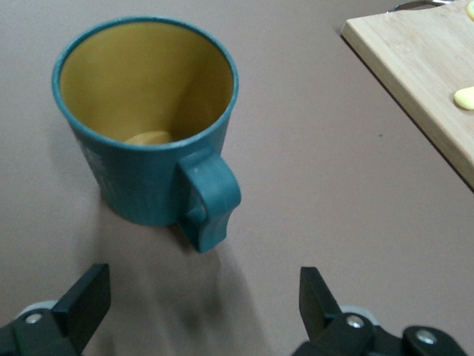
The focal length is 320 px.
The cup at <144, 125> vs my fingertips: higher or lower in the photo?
The cup at <144, 125> is higher in the photo.
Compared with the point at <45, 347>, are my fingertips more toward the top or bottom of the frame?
The fingertips are nearer the top of the frame than the point at <45, 347>.
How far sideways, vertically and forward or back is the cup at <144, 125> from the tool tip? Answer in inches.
1.9 inches left, 3.2 inches up and 2.9 inches forward, gripper frame.
